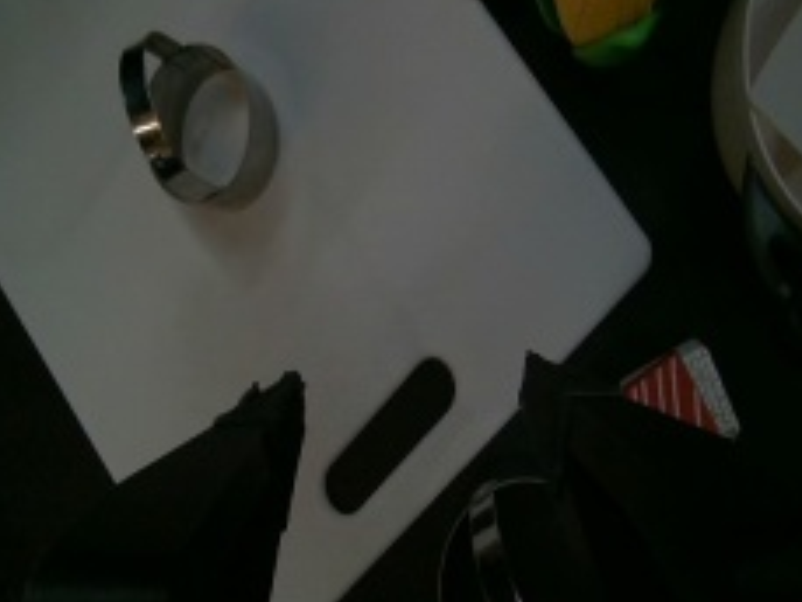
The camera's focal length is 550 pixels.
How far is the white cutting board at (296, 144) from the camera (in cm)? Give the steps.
Real size ≈ 28.9 cm
Endpoints: (39, 342), (478, 5)
Size in the image = √((478 - 39)² + (342 - 5)²) = 553 px
Depth = focal length × real size / size in the image = 550 × 28.9 / 553 = 28.7 cm
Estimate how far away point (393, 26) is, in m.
0.276
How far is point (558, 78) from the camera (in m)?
0.260
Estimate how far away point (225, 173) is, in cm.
29.1
